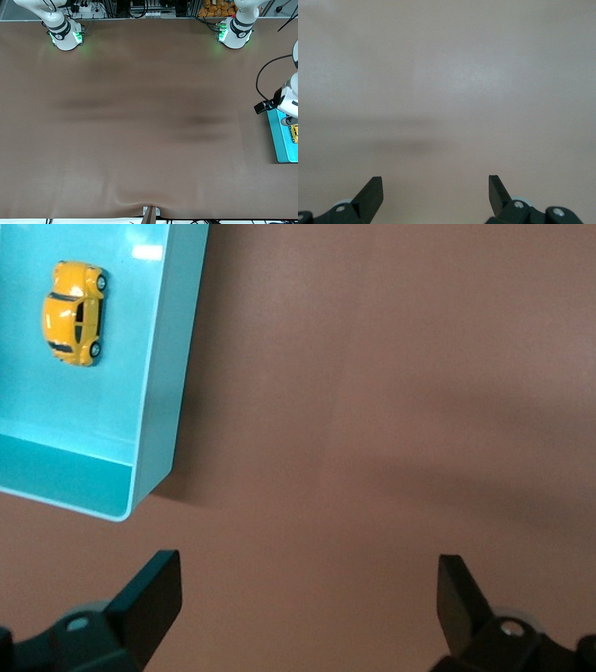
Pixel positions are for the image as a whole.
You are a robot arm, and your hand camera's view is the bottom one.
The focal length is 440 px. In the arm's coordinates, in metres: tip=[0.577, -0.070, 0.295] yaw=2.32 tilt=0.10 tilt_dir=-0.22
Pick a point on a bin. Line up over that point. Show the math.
Bin: at (167, 363)
Where the gripper would land: (350, 431)
Offset right in the picture ≈ -0.167 m
Offset up in the picture ≈ 0.076 m
Picture right, in the arm's axes = (cos(yaw), sin(yaw)) = (cos(2.32), sin(2.32)) = (-0.681, 0.732)
Picture up, in the arm's axes = (-sin(yaw), cos(yaw)) = (-0.732, -0.681)
Move = offset right * picture right + offset up * picture up = -0.167 * (-0.681, 0.732) + 0.076 * (-0.732, -0.681) = (0.058, -0.174) m
Goal = tip + move = (0.577, -0.070) + (0.058, -0.174) = (0.635, -0.244) m
Length of the move = sqrt(0.058^2 + (-0.174)^2) = 0.183 m
Already lined up (within 0.02 m)? 0.183 >= 0.02, so no
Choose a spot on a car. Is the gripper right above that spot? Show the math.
Car: at (74, 314)
Where the gripper would land: (350, 431)
Offset right in the picture ≈ -0.269 m
Offset up in the picture ≈ 0.126 m
Picture right, in the arm's axes = (cos(yaw), sin(yaw)) = (cos(2.32), sin(2.32)) = (-0.681, 0.732)
Picture up, in the arm's axes = (-sin(yaw), cos(yaw)) = (-0.732, -0.681)
Move = offset right * picture right + offset up * picture up = -0.269 * (-0.681, 0.732) + 0.126 * (-0.732, -0.681) = (0.091, -0.283) m
Goal = tip + move = (0.577, -0.070) + (0.091, -0.283) = (0.668, -0.353) m
Length of the move = sqrt(0.091^2 + (-0.283)^2) = 0.297 m
Lined up (within 0.02 m)? 0.297 >= 0.02, so no
